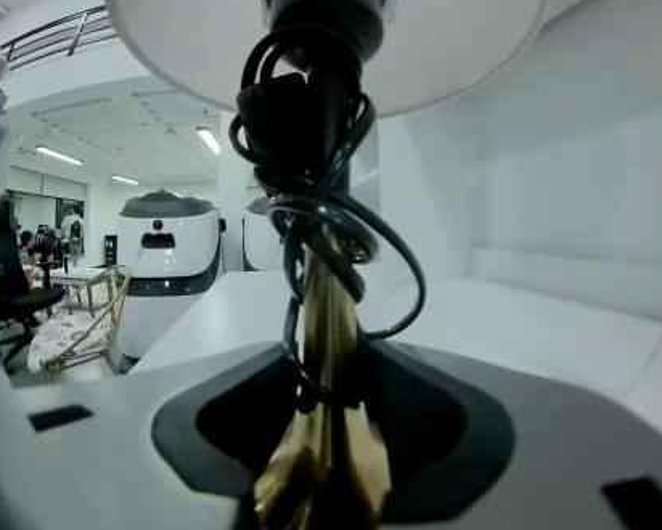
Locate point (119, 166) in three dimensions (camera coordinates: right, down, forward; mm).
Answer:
(-3976, -1703, 3378)

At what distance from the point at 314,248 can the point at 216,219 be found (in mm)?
1291

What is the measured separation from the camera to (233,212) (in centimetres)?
184.0

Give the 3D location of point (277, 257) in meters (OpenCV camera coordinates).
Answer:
(-0.262, -0.032, 1.170)

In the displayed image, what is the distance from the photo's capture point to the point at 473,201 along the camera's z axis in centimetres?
47.8

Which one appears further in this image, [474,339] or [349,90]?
[474,339]

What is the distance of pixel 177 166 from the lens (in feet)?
11.41

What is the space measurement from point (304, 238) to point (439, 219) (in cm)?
44.7

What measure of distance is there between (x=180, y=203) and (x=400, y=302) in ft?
3.66

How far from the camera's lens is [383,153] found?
418 mm

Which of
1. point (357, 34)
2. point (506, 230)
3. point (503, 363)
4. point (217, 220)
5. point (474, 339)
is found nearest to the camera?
point (357, 34)

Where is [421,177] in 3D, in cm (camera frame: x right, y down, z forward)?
(18.1, -16.7, 44.0)

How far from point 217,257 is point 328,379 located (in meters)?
1.27

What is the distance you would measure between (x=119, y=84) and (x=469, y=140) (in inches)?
120.62

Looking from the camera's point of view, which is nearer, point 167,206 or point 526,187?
point 526,187

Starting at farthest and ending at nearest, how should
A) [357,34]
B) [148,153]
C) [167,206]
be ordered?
[148,153] → [167,206] → [357,34]

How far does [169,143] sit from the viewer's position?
10.738 ft

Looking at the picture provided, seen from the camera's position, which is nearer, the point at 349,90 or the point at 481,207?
the point at 349,90

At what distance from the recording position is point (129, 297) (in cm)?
91.8

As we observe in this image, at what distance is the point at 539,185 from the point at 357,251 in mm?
461

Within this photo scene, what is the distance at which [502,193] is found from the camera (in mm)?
426

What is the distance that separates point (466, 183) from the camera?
1.536ft

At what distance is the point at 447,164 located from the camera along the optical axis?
450mm
